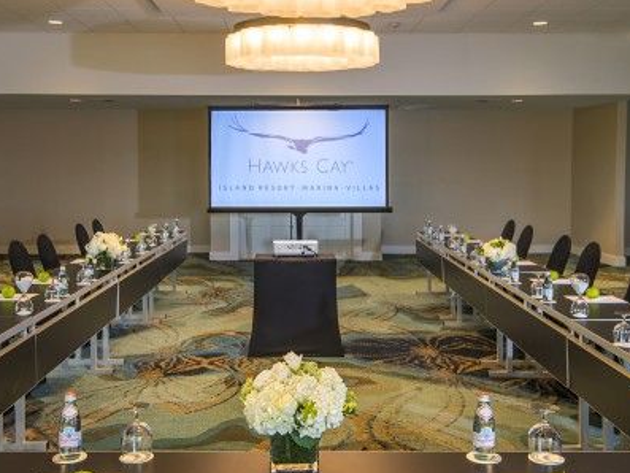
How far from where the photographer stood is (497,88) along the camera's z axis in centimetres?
1249

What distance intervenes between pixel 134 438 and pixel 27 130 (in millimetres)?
14231

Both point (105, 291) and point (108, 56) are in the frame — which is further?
point (108, 56)

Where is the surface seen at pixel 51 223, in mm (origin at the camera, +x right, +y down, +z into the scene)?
(-4580, -235, 15991)

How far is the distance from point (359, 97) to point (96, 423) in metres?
7.85

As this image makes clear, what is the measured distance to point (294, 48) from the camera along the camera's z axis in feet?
25.3

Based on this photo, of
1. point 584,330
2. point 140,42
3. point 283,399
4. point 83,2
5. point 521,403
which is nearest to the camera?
point 283,399

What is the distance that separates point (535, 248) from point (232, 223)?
17.3 feet

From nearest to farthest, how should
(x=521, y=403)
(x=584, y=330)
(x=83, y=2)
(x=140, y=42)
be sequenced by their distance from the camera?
(x=584, y=330) < (x=521, y=403) < (x=83, y=2) < (x=140, y=42)

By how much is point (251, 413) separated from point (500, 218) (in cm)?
1423

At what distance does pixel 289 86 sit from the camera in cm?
1247

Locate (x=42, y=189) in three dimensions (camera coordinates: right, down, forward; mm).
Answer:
(-4745, -814, 16004)

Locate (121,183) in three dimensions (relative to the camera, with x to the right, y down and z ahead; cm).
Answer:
(-335, -92, 1595)

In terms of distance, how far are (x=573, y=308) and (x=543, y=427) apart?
2.64 metres

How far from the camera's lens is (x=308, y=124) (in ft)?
42.3

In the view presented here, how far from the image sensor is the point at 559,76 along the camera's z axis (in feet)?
40.8

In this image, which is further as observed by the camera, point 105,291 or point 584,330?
point 105,291

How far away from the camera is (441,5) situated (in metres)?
9.98

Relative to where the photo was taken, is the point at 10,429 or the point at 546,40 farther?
the point at 546,40

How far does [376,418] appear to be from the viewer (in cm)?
573

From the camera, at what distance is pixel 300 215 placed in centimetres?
1218

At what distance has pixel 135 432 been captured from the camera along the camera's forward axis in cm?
265

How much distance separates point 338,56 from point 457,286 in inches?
90.5
